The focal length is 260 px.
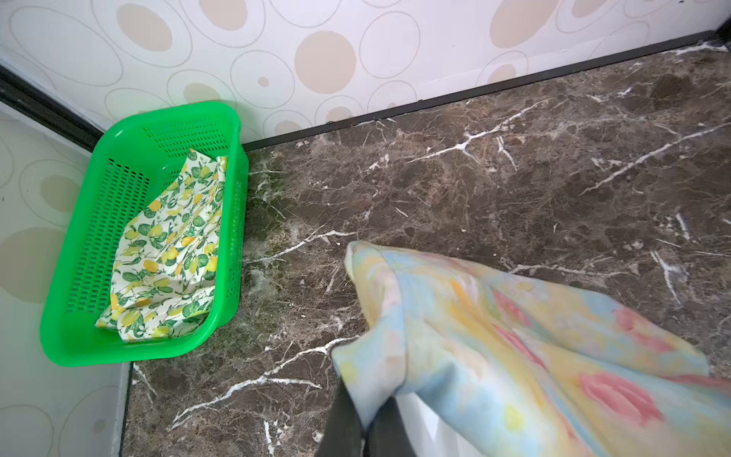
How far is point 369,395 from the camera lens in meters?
0.073

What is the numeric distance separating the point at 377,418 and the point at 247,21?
1.522ft

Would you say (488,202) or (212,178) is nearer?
(488,202)

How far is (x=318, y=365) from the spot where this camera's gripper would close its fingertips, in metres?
0.322

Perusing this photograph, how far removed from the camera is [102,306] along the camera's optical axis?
399 millimetres

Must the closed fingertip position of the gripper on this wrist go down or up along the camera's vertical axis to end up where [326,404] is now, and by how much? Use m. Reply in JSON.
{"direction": "down", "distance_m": 0.180}

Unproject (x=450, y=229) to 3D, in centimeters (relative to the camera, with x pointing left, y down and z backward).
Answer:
(-14.4, 0.2, -41.7)

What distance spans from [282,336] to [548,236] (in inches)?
17.12

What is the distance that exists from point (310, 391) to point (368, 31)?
51.7 centimetres

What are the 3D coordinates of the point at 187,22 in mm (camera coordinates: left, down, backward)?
(239, -263, -348)

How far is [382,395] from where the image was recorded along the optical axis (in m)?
0.073

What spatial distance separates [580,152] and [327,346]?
510 mm

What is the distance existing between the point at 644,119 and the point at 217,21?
690 millimetres

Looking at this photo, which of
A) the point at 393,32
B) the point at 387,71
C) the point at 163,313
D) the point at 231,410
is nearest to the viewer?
the point at 163,313

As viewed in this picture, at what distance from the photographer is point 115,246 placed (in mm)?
431

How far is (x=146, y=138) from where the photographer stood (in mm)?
472

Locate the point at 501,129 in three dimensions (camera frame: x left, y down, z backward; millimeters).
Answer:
(-252, -168, -463)

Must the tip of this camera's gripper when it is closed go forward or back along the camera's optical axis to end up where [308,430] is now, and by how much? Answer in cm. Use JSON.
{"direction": "forward", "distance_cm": 26.0}

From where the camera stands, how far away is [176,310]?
346 mm

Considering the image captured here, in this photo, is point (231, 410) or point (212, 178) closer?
point (231, 410)

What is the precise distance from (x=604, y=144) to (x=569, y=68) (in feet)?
0.559

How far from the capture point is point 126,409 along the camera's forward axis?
1.322 ft

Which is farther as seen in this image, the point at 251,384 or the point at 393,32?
the point at 393,32

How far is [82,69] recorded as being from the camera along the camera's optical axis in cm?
37.5

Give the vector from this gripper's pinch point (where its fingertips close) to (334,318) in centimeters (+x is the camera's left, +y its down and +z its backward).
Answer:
(4.3, 7.9, -30.3)

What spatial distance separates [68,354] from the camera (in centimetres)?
33.3

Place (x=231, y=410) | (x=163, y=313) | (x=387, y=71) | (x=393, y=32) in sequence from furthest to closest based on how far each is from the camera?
(x=387, y=71), (x=393, y=32), (x=231, y=410), (x=163, y=313)
